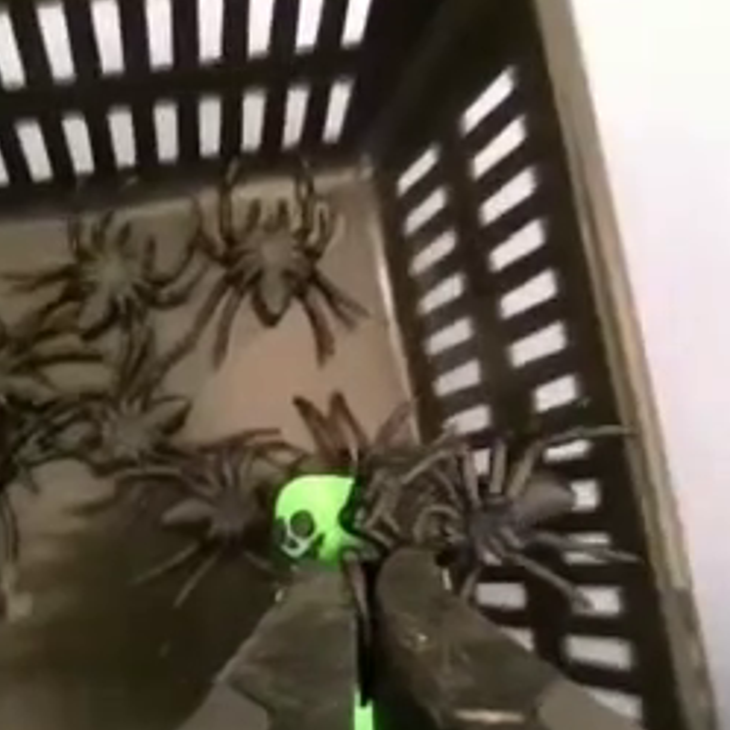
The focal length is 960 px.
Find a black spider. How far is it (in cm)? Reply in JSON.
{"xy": [107, 288], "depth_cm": 15.8}
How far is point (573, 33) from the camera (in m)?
0.12
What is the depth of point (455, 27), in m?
0.14
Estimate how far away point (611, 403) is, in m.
0.12
